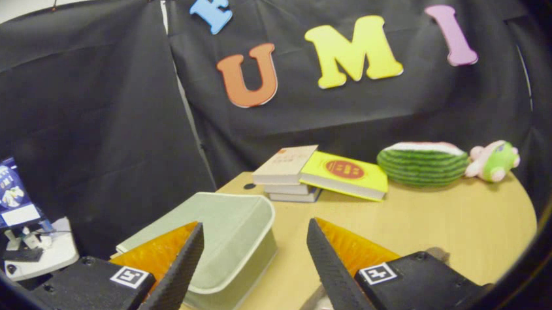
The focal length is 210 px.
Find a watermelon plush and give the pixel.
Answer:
(422, 164)

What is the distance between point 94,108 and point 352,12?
1348mm

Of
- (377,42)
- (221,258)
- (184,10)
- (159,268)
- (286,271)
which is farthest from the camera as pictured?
(184,10)

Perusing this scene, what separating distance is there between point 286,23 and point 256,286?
3.599ft

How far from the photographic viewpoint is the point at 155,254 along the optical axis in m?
0.089

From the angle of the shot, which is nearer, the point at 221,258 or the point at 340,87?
the point at 221,258

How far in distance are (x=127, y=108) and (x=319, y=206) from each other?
1.068 meters

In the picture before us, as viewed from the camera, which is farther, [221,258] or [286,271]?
[286,271]

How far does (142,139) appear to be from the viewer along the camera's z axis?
975 mm

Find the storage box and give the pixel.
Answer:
[227, 239]

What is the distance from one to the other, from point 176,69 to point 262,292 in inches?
52.09

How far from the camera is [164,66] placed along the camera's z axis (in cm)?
104.5

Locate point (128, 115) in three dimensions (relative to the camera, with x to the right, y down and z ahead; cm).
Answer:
(-77.6, -23.4, 92.0)

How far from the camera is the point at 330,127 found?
90.2 centimetres

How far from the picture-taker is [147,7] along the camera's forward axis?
0.886 meters

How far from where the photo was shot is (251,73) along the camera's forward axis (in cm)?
96.6

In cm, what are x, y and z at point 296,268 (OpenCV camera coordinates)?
(5.0, 27.6, 39.3)

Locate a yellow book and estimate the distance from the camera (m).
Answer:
(347,173), 0.638 m

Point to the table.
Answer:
[455,226]

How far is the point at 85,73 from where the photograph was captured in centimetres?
71.4

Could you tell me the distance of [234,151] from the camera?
3.844 feet
